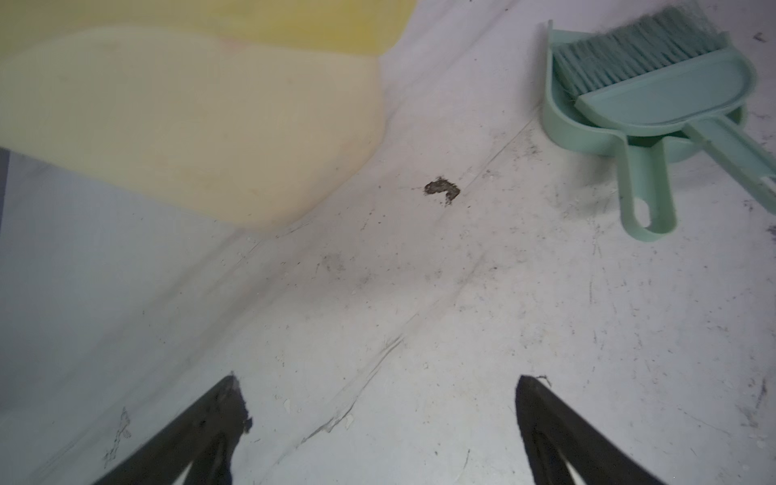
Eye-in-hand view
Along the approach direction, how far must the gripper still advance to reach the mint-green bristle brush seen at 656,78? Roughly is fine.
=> 188 mm
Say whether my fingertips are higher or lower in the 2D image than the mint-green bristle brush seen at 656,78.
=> lower
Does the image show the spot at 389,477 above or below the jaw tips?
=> below
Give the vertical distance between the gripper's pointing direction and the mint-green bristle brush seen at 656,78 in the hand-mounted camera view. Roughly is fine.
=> up 98 mm
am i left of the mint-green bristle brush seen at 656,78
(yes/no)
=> yes
